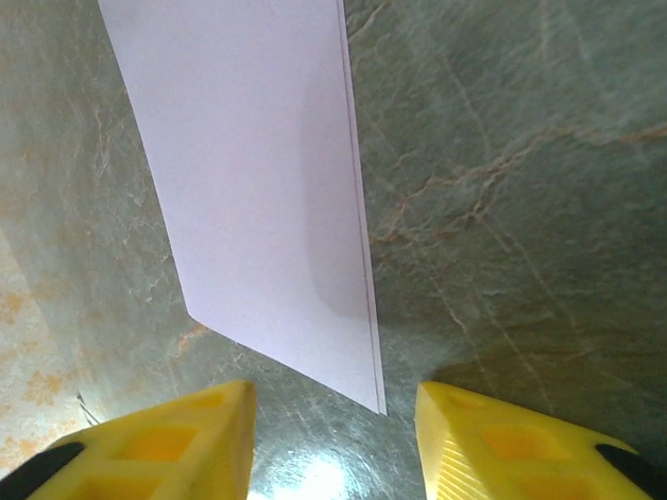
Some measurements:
(1) distance from camera to the point at x=520, y=442, in centimeters? Return JSON.
Solution: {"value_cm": 7.1}
(2) distance from camera to the point at x=38, y=313, in centimeters? Return JSON.
Solution: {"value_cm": 64.1}
(3) distance from camera to the point at x=444, y=463, in centimeters? Return JSON.
Solution: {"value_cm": 7.2}
(4) distance from camera to the point at x=146, y=192, in centimeters? Return JSON.
Solution: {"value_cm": 16.1}
